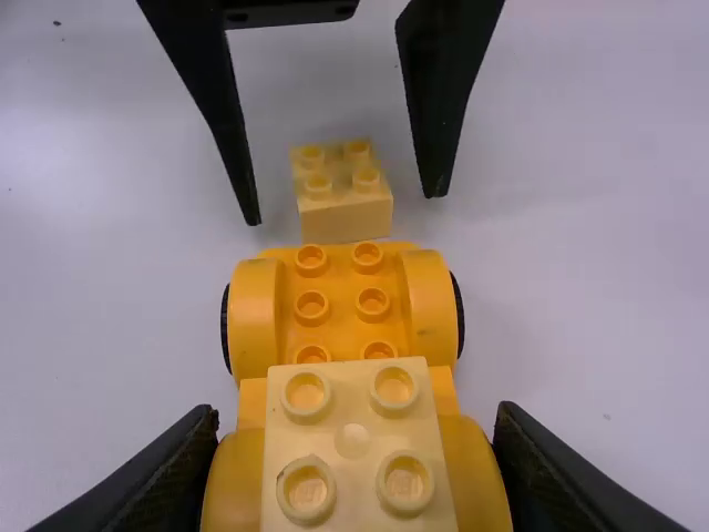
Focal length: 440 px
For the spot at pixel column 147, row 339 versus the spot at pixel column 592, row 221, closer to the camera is the spot at pixel column 147, row 339.
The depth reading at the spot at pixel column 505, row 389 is 12.3 cm.
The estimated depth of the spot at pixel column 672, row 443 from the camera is 11.3 cm.
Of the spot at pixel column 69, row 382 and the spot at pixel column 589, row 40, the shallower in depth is the spot at pixel column 69, row 382.
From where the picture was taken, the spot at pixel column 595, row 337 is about 13.3 cm away.
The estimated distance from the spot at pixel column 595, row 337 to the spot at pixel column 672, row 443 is 3.3 cm.
